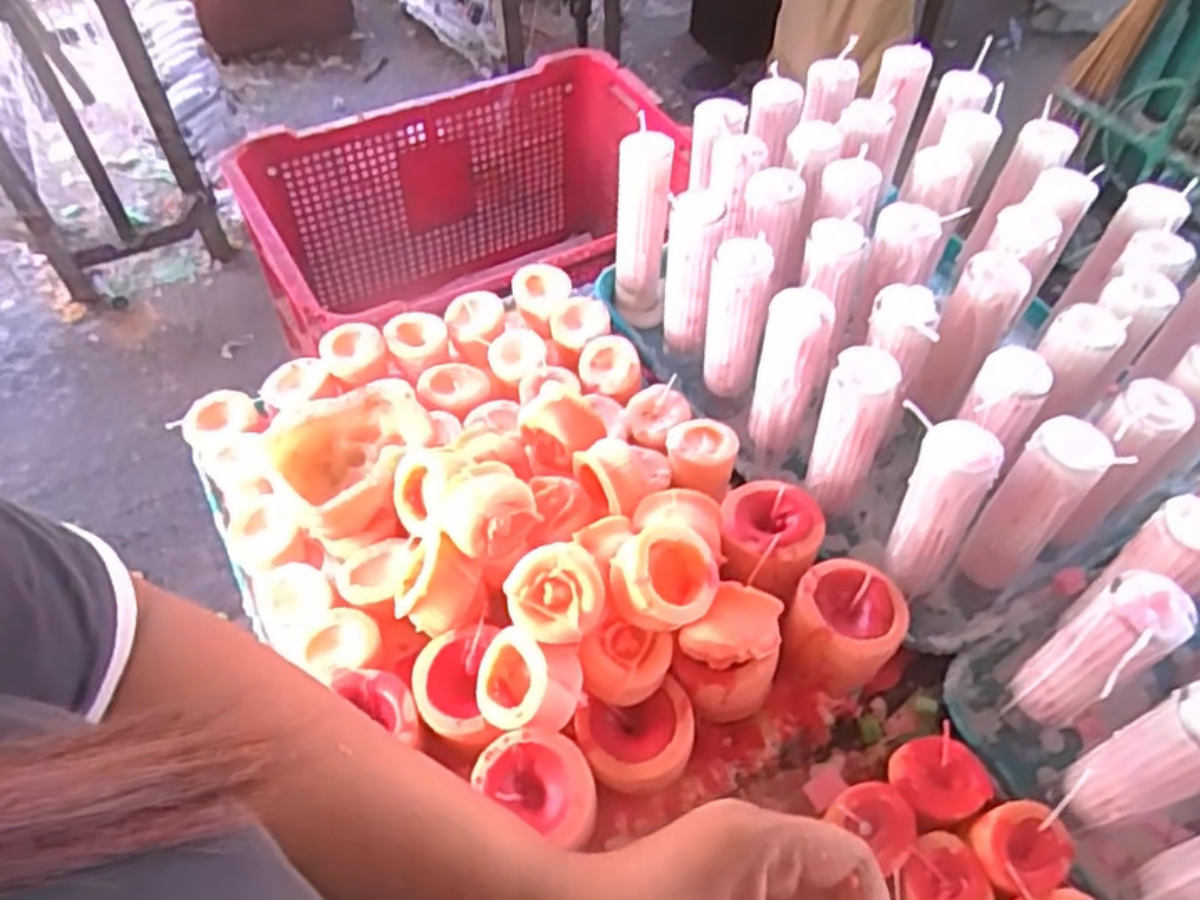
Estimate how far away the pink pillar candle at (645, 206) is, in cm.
74.6
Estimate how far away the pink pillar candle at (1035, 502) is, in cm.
54.8
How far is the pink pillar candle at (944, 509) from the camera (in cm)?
54.2
